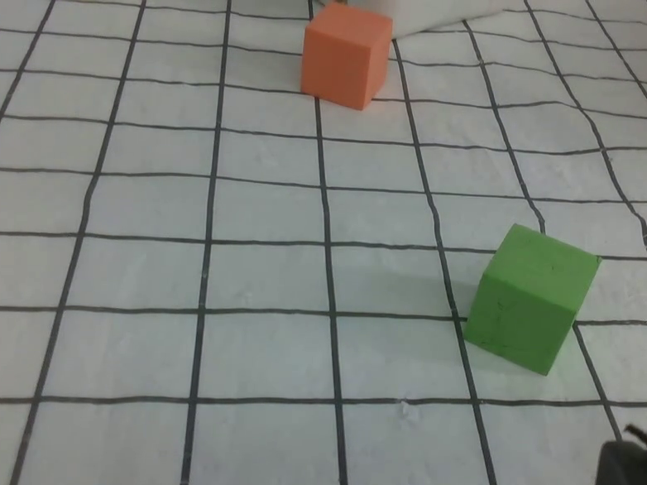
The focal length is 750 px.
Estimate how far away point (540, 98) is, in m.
0.417
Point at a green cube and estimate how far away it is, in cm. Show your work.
Pixel: (540, 271)
Endpoints: (502, 356), (555, 240)
Size in pixels = sqrt((555 - 502)^2 + (356 - 240)^2) = 128 px
Real size ≈ 4.7 cm
Depth = focal length * real size / size in pixels = 750 * 4.7 / 128 = 27.5 cm
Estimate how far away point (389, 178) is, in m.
0.348
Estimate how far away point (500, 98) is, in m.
0.413
